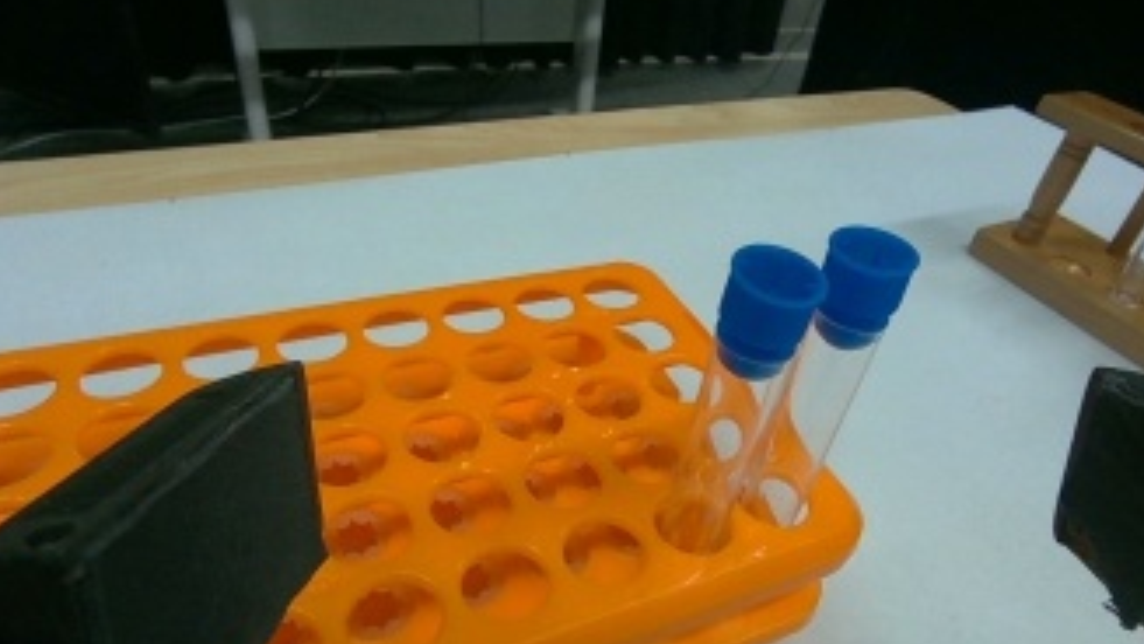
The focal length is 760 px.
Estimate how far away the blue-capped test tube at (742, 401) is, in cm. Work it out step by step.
True size ≈ 1.4 cm
Edge pixels: (701, 389), (774, 411)
Size in the image = √((774 - 701)² + (411 - 389)²) = 76 px
Depth = focal length · true size / size in the image = 760 · 1.4 / 76 = 14.0 cm
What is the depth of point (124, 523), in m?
0.058
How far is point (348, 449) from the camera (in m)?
0.180
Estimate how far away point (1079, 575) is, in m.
0.240
